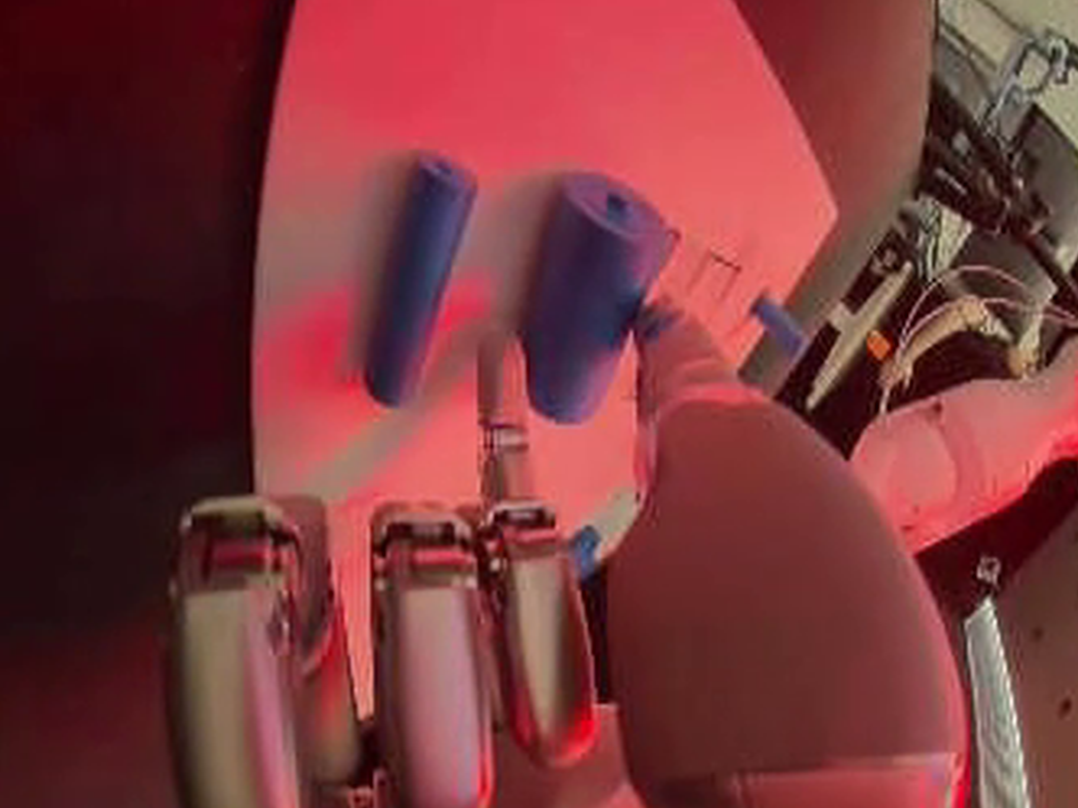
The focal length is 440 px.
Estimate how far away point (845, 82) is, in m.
0.19
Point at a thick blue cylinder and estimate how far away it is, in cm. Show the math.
Pixel: (436, 202)
Edge pixels: (376, 398), (450, 162)
Apparent span = √((450 - 376)² + (398 - 162)²) = 247 px
Physical span ≈ 4.9 cm
Depth = focal length · physical span / apparent span = 440 · 4.9 / 247 = 8.7 cm
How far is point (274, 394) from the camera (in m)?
0.10
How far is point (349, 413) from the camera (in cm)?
11.8
